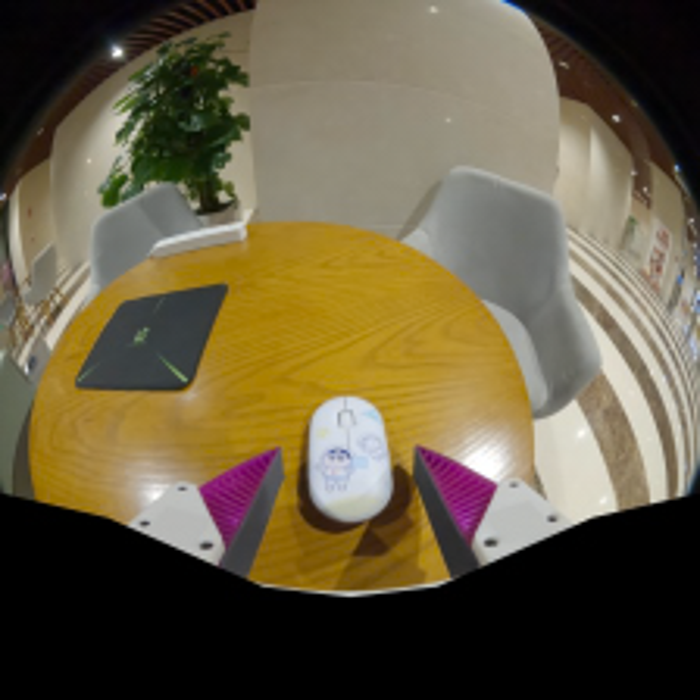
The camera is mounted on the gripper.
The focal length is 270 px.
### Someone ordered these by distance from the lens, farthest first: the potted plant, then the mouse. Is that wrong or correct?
Correct

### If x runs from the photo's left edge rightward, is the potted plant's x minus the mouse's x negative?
Yes

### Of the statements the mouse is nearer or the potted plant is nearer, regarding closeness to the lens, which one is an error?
The potted plant is nearer

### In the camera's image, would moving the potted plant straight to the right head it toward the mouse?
Yes

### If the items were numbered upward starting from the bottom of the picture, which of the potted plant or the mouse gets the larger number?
The potted plant

